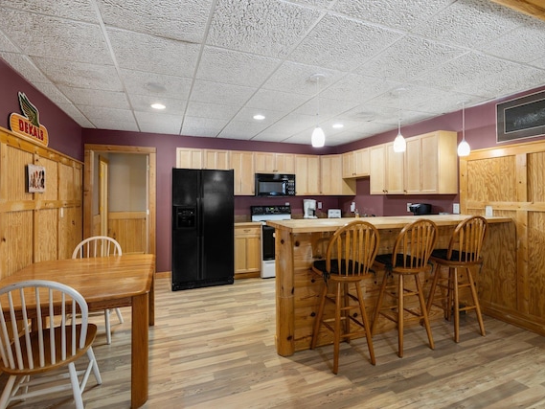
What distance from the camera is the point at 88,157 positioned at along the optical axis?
4.37 meters

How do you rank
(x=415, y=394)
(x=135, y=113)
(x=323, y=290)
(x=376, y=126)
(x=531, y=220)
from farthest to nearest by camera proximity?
(x=376, y=126)
(x=135, y=113)
(x=531, y=220)
(x=323, y=290)
(x=415, y=394)

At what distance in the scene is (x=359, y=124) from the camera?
411 centimetres

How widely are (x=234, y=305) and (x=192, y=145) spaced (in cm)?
278

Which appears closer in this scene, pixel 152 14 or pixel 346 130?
pixel 152 14

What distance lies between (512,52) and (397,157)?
2.01 meters

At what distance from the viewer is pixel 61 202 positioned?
11.1ft

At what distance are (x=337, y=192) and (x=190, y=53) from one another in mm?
3893

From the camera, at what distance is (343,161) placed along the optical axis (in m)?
5.34

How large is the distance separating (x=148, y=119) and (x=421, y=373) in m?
4.12

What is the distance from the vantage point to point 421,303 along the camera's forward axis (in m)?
2.47

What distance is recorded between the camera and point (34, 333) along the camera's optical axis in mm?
1899

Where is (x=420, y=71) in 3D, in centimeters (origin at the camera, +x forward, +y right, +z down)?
(243, 128, -115)

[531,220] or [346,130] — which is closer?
[531,220]

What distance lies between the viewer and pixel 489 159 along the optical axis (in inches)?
125

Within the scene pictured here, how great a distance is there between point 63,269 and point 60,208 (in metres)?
1.40

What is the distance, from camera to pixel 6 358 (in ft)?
4.89

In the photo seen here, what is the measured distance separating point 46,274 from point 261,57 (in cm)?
237

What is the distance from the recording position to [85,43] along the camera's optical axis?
6.50 feet

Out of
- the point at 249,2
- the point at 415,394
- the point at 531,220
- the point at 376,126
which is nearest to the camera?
the point at 249,2

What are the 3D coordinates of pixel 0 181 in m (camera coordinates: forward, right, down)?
(2.09, -2.01, -0.17)

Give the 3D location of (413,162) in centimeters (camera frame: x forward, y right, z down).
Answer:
(383, 192, -58)

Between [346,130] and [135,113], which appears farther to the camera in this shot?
[346,130]
